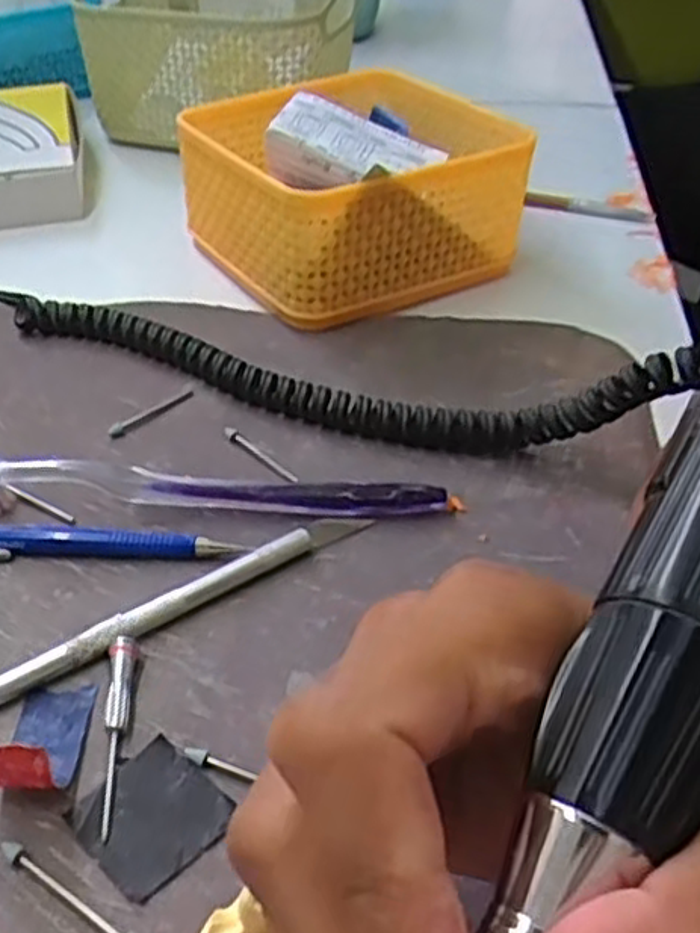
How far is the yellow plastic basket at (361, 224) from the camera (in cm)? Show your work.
Opposite edges: (183, 189), (526, 189)
Actual span parallel to the image plane ~ 17.1 cm
Span in pixels = 526 - 183 = 343 px
Focal length ~ 930 px
Distance = focal length * actual span / span in pixels = 930 * 17.1 / 343 = 46.4 cm
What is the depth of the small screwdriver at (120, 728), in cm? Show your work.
Opposite edges: (125, 636), (107, 842)
Actual span parallel to the image plane ~ 5.7 cm
Span in pixels = sqrt((125 - 107)**2 + (842 - 636)**2) = 207 px
Distance = focal length * actual span / span in pixels = 930 * 5.7 / 207 = 25.6 cm
